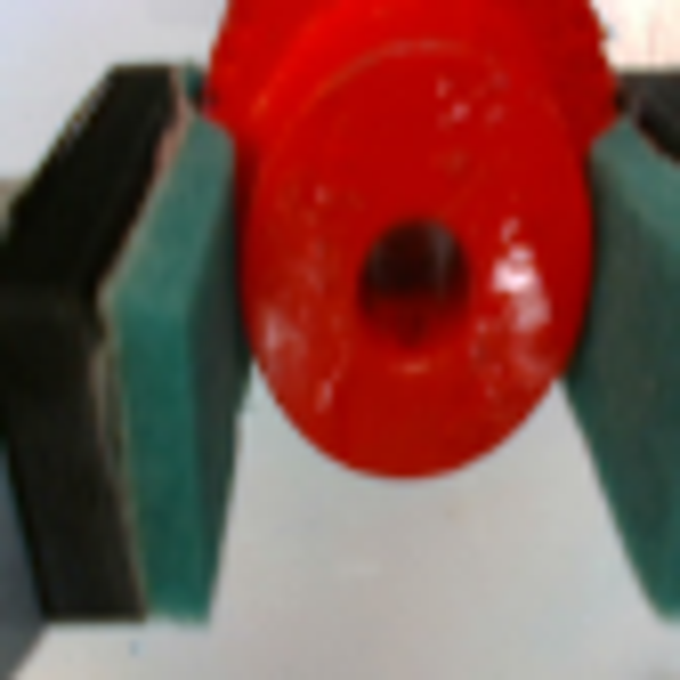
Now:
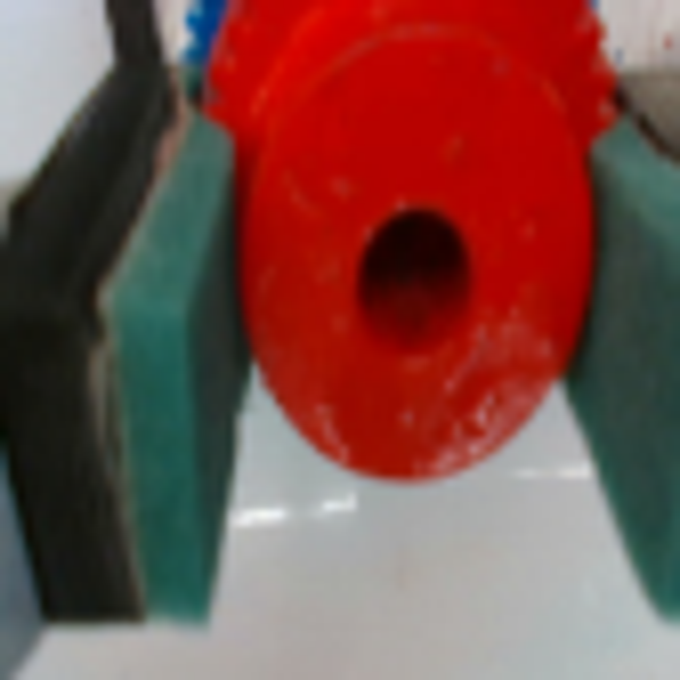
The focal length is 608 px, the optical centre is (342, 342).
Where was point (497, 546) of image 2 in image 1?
[537, 548]
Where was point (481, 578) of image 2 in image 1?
[522, 579]
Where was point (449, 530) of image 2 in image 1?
[492, 535]
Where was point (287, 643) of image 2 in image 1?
[332, 653]
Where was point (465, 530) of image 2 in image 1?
[507, 534]
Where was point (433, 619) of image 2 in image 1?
[475, 621]
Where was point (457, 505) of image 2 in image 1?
[500, 511]
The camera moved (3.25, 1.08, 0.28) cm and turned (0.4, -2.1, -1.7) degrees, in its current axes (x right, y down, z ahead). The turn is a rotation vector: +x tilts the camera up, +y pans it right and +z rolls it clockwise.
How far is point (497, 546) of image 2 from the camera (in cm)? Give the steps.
Match in image 1: (537, 548)
Lens distortion: too large to triangulate
Depth ≈ 30.4 cm
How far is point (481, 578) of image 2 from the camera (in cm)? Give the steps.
Match in image 1: (522, 579)
Lens distortion: too large to triangulate
Depth ≈ 31.0 cm
